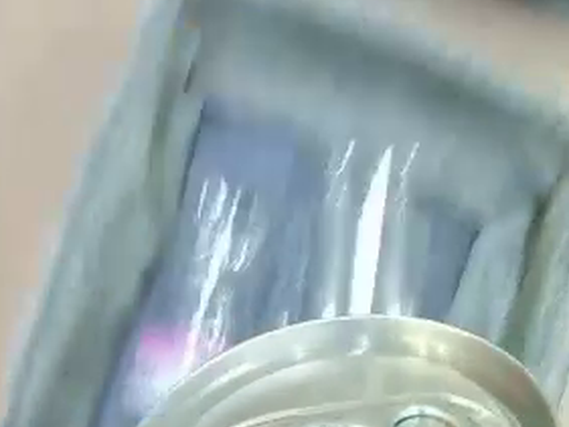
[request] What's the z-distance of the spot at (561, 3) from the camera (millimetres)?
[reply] The depth is 420 millimetres.
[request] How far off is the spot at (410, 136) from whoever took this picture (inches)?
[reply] It's roughly 15.2 inches from the lens.
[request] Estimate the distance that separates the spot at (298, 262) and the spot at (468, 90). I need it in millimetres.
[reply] The distance is about 126 millimetres.
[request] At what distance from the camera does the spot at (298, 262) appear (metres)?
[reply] It's 0.387 metres away.
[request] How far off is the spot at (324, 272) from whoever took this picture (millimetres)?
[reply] Roughly 386 millimetres from the viewpoint.
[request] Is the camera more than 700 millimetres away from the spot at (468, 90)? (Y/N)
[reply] N
